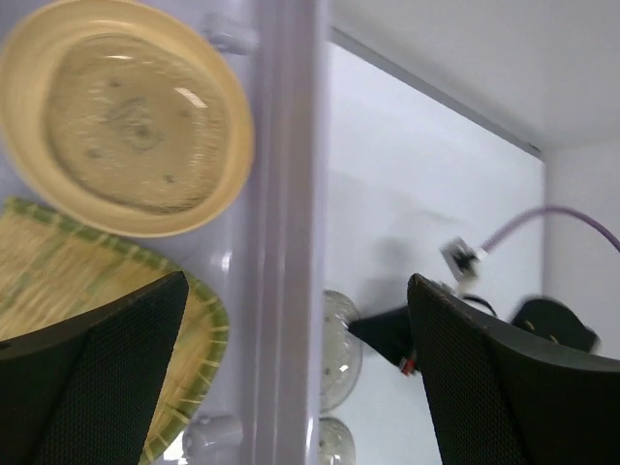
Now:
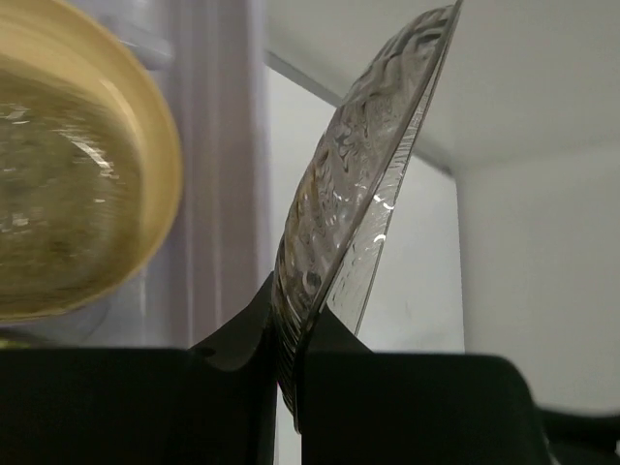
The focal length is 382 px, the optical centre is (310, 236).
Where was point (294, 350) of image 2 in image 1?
on the gripper
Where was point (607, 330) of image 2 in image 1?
out of view
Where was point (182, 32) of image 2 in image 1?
[266, 22]
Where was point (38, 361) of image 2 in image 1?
on the gripper
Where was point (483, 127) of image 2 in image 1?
[570, 103]
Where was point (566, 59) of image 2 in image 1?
out of view
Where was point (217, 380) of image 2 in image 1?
on the gripper
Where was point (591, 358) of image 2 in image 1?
out of view
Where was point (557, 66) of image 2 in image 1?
out of view
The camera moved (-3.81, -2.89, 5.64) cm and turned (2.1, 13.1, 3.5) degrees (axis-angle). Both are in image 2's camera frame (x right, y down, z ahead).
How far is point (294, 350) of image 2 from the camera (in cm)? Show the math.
In image 1: it moves with the camera, so can't triangulate
Estimated depth ≈ 7.6 cm
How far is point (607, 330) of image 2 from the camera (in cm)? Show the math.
In image 1: out of view, so can't triangulate
Estimated depth ≈ 73.3 cm
